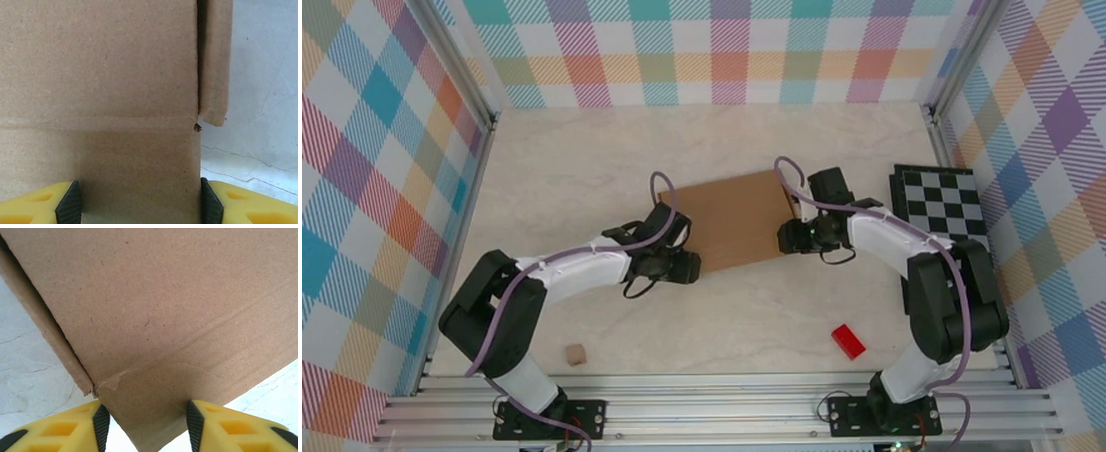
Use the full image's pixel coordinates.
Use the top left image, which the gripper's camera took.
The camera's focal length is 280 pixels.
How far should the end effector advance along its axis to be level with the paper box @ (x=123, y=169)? 0.007 m.
